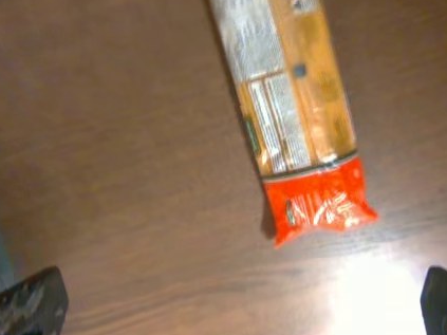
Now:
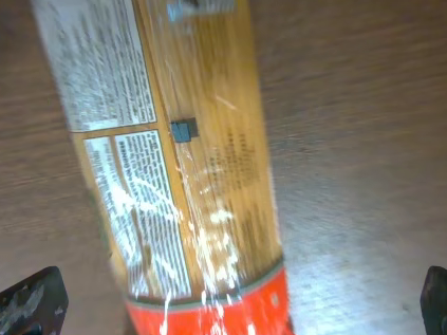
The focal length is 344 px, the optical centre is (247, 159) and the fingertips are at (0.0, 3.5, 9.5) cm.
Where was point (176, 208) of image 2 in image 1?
[299, 115]
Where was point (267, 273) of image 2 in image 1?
[351, 154]
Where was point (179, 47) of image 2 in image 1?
[294, 29]
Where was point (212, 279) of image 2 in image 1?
[323, 153]
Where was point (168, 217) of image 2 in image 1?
[295, 120]
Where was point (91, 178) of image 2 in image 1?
[249, 106]
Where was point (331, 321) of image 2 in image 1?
[391, 204]
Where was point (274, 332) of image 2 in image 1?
[358, 195]
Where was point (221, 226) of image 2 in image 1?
[323, 123]
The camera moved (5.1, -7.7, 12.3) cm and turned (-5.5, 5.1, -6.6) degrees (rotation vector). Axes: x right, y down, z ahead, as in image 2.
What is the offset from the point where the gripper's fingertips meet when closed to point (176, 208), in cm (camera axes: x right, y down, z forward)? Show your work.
Match in image 1: (299, 115)
Lens distortion: small
Corrected for the turn = (299, 115) rotated by (5.5, -5.1, 6.6) degrees = (275, 86)
Shift in y = 86 - 208 = -122 px
Pixels from centre = 86 - 159 = -73 px
Depth = (focal length × move down - pixels from centre × move ahead) / shift = (344 × (-7.7) - (-73) × 12.3) / (-122) = (-2648.8 - (-897.9)) / (-122) = -1750.9 / (-122) = 14.4 cm
Right of the camera = (x - centre x) × depth / focal length = (176 - 247) × 14.4 / 344 = -3.0 cm
Down from the camera = (y - centre y) × depth / focal length = (208 - 159) × 14.4 / 344 = 2.1 cm
Offset = (right, down, depth) - fingertips = (-3.0, 2.1, 14.4) - (0.0, 3.5, 9.5) = (-3.0, -1.4, 4.9) cm
Would the fingertips close on that exact spot? no
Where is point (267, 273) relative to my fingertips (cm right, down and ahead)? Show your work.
Match in image 1: (351, 154)
Lens distortion: small
Corrected for the turn = (351, 154) rotated by (5.5, -5.1, 6.6) degrees = (321, 131)
Shift in y = 131 - 273 = -142 px
Pixels from centre = 131 - 159 = -28 px
Depth = (focal length × move down - pixels from centre × move ahead) / shift = (344 × (-7.7) - (-28) × 12.3) / (-142) = (-2648.8 - (-344.4)) / (-142) = -2304.4 / (-142) = 16.2 cm
Right of the camera = (x - centre x) × depth / focal length = (267 - 247) × 16.2 / 344 = 0.9 cm
Down from the camera = (y - centre y) × depth / focal length = (273 - 159) × 16.2 / 344 = 5.4 cm
Offset = (right, down, depth) - fingertips = (0.9, 5.4, 16.2) - (0.0, 3.5, 9.5) = (0.9, 1.9, 6.7) cm
Would the fingertips close on that exact spot? no
